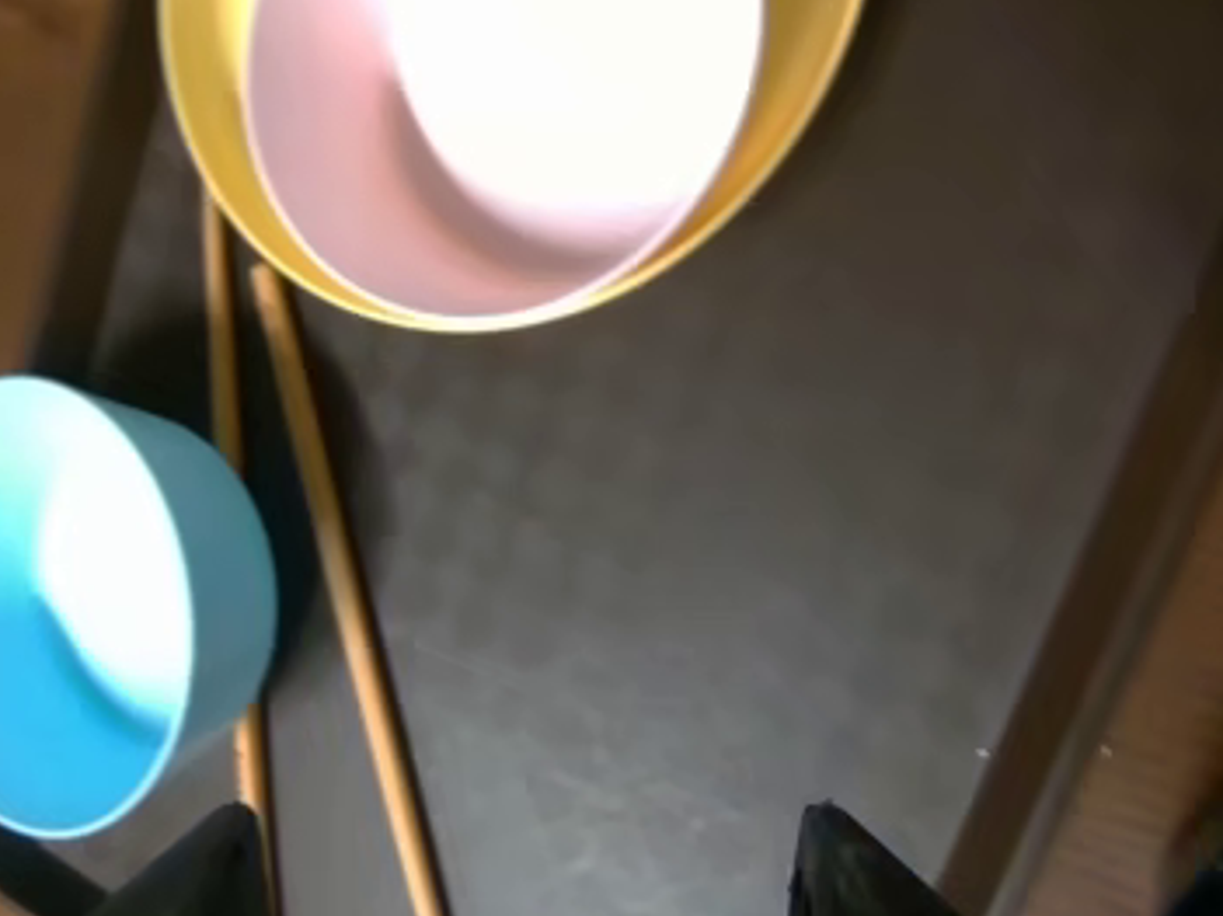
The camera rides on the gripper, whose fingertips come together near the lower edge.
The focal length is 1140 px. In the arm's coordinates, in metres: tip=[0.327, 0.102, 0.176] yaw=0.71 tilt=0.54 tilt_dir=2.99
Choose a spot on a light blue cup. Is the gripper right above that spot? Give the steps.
Light blue cup: at (81, 586)
Spot straight below the gripper: (805, 618)
Offset right in the picture ≈ -0.218 m
Offset up in the picture ≈ -0.002 m
Picture right, in the arm's axes = (cos(yaw), sin(yaw)) = (cos(0.71), sin(0.71)) = (0.758, 0.652)
Picture up, in the arm's axes = (-sin(yaw), cos(yaw)) = (-0.652, 0.758)
Move = offset right * picture right + offset up * picture up = -0.218 * (0.758, 0.652) + (-0.002) * (-0.652, 0.758) = (-0.164, -0.144) m
Target = tip + move = (0.327, 0.102) + (-0.164, -0.144) = (0.163, -0.042) m
Length of the move = sqrt((-0.164)^2 + (-0.144)^2) = 0.218 m
Lined up (within 0.02 m)? 0.218 >= 0.02, so no
